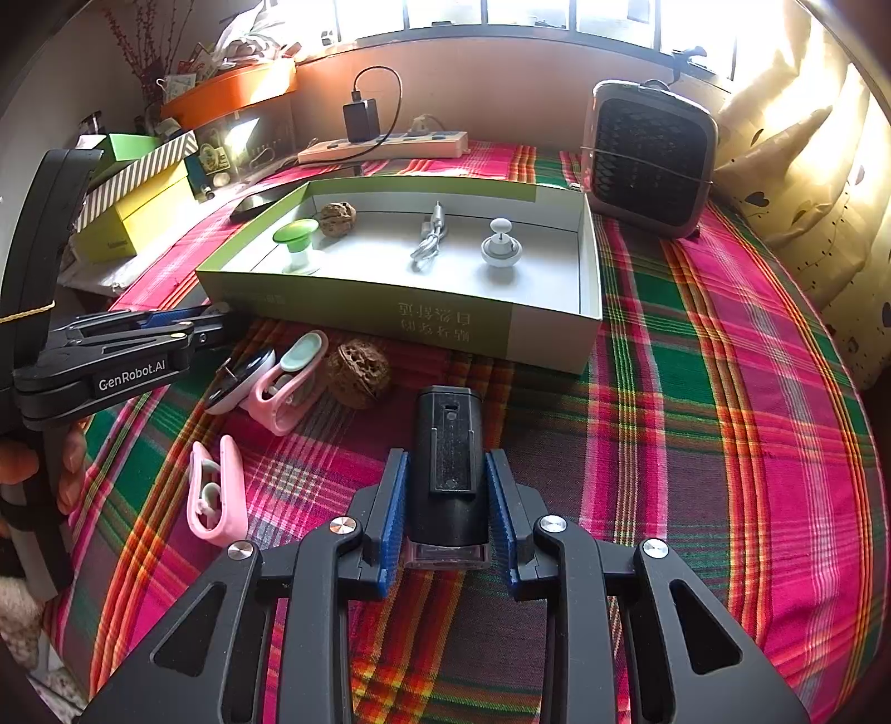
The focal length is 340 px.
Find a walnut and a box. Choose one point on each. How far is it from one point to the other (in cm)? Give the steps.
Walnut: at (357, 370), depth: about 13.4 cm
Box: at (536, 312), depth: about 13.2 cm
Difference in the image plane: about 7.5 cm
Depth difference = 13.4 - 13.2 = 0.2 cm
Distance = sqrt(difference in the image plane^2 + depth difference^2) = sqrt(7.5^2 + 0.2^2) = 7.5 cm
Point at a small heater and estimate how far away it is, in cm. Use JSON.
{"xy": [647, 152], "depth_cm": 19.4}
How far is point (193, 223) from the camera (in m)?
0.361
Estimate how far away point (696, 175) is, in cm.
18.2
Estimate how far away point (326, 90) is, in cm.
46.1
